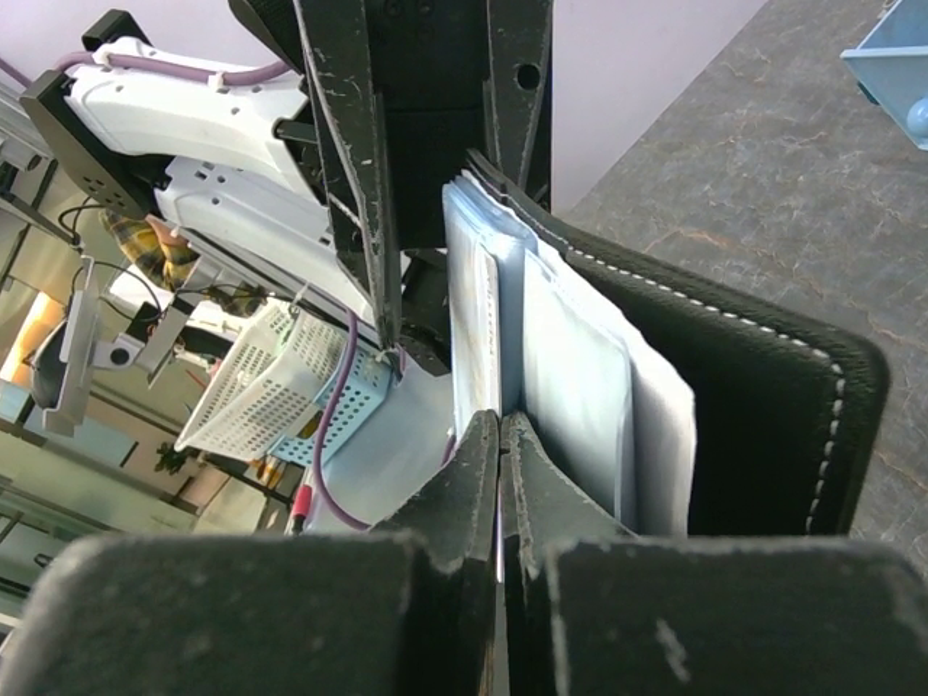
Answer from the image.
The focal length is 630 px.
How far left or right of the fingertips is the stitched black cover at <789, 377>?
1.5 in right
